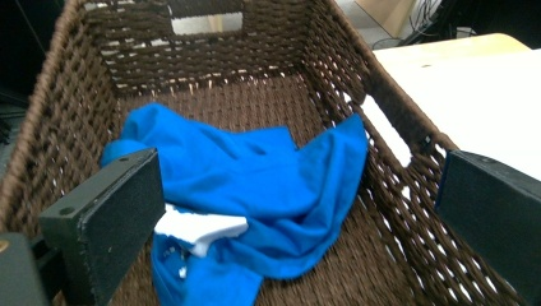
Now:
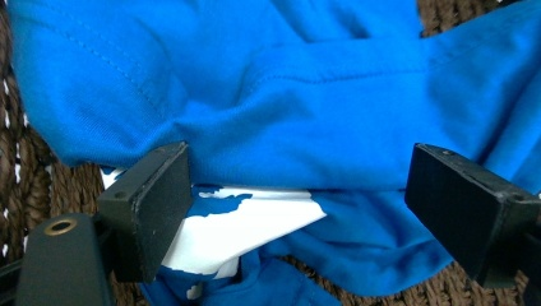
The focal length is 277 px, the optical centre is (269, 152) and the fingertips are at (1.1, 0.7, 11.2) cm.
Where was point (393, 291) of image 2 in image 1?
[297, 273]
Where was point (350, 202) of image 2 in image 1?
[264, 222]
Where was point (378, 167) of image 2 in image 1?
[275, 202]
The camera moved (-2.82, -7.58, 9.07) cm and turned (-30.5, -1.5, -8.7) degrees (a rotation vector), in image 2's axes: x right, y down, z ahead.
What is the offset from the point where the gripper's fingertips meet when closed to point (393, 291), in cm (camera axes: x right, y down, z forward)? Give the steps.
Same point in image 1: (297, 273)
Lens distortion: small
With the camera's turn undone = (297, 273) rotated by (30.5, 1.5, 8.7) degrees = (296, 122)
Parallax in y = 122 − 291 = -169 px
Pixels from centre = 122 − 152 = -30 px
Depth = (focal length × move down − pixels from centre × move ahead) / parallax = (277 × (-7.58) − (-30) × 9.07) / (-169) = (-2099.66 − (-272.1)) / (-169) = -1827.56 / (-169) = 10.8 cm
Right of the camera = (x − centre x) × depth / focal length = (393 − 269) × 10.8 / 277 = 4.8 cm
Down from the camera = (y − centre y) × depth / focal length = (291 − 152) × 10.8 / 277 = 5.4 cm
From the fingertips = (right, down, depth) − fingertips = (4.8, 5.4, 10.8) − (1.1, 0.7, 11.2) = (3.7, 4.7, -0.4) cm
Between the fingers? no
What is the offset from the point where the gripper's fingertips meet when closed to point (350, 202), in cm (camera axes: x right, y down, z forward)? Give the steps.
Same point in image 1: (264, 222)
Lens distortion: small
With the camera's turn undone = (264, 222) rotated by (30.5, 1.5, 8.7) degrees = (272, 70)
Parallax in y = 70 − 202 = -132 px
Pixels from centre = 70 − 152 = -82 px
Depth = (focal length × move down − pixels from centre × move ahead) / parallax = (277 × (-7.58) − (-82) × 9.07) / (-132) = (-2099.66 − (-743.74)) / (-132) = -1355.92 / (-132) = 10.3 cm
Right of the camera = (x − centre x) × depth / focal length = (350 − 269) × 10.3 / 277 = 3.0 cm
Down from the camera = (y − centre y) × depth / focal length = (202 − 152) × 10.3 / 277 = 1.9 cm
From the fingertips = (right, down, depth) − fingertips = (3.0, 1.9, 10.3) − (1.1, 0.7, 11.2) = (1.9, 1.2, -0.9) cm
Between the fingers? yes
